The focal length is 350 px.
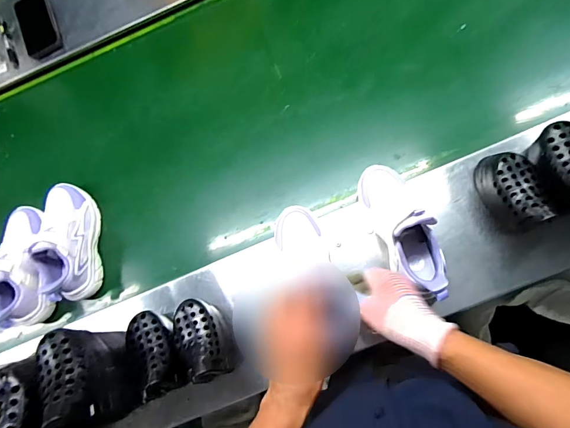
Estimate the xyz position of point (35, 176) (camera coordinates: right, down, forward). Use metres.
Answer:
(-0.533, -0.080, 0.759)

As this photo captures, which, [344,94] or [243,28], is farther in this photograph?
[243,28]

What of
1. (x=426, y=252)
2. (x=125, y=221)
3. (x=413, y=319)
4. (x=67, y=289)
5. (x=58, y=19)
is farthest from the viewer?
(x=58, y=19)

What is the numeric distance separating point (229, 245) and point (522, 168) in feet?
1.647

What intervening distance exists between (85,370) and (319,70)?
0.661 meters

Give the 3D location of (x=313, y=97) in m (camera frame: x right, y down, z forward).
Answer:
(0.059, -0.237, 0.710)

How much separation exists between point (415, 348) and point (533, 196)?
0.293 m

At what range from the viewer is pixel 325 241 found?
615 millimetres

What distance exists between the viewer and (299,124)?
0.707 metres

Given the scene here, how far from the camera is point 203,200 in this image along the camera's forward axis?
694 mm

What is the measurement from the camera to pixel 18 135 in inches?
31.54

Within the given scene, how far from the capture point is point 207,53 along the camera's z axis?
761 mm

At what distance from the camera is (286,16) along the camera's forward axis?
781mm

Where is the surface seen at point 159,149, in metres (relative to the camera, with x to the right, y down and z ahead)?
(-0.249, -0.128, 0.699)

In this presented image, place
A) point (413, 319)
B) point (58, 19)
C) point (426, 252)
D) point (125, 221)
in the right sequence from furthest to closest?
point (58, 19), point (125, 221), point (426, 252), point (413, 319)

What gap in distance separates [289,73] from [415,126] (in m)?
0.281

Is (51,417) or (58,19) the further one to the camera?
(58,19)

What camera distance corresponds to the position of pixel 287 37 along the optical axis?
77.4 centimetres

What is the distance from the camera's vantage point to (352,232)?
2.035 feet

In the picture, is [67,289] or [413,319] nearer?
[413,319]

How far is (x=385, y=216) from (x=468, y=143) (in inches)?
8.28

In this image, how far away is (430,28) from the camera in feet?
2.284

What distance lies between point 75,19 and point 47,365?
727 millimetres
